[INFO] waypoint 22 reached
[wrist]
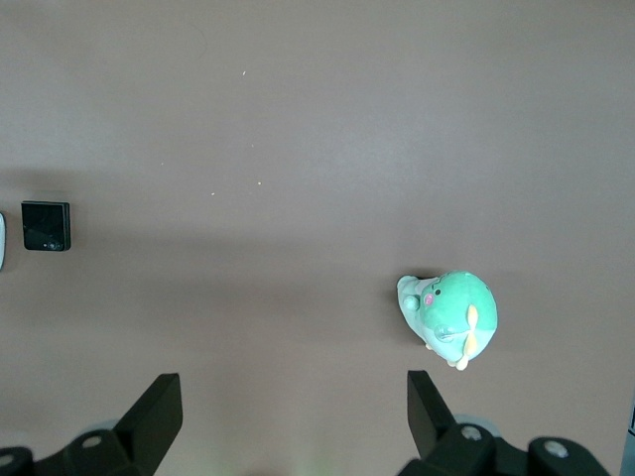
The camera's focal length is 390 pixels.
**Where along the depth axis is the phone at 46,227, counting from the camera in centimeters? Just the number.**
64.7

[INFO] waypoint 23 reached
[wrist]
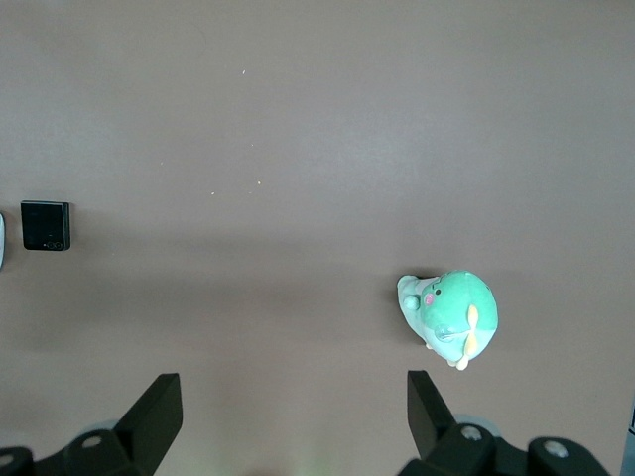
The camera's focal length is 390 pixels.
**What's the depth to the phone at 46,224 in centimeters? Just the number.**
64.5

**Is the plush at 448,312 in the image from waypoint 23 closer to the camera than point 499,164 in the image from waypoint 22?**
yes

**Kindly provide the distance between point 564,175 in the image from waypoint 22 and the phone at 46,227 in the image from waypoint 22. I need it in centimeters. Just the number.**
88.3

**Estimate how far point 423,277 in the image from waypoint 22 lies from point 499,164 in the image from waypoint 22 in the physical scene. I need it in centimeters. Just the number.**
22.9

